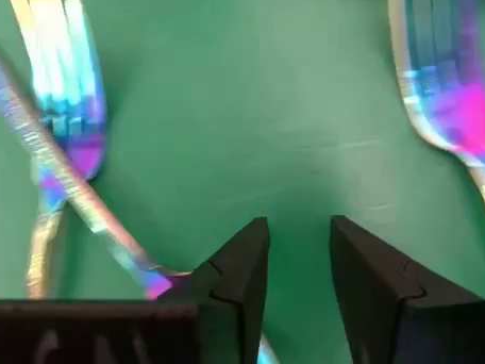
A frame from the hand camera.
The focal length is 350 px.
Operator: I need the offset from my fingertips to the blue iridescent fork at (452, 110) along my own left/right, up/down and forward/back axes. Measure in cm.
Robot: 5.1 cm right / 3.6 cm up / 1.4 cm forward
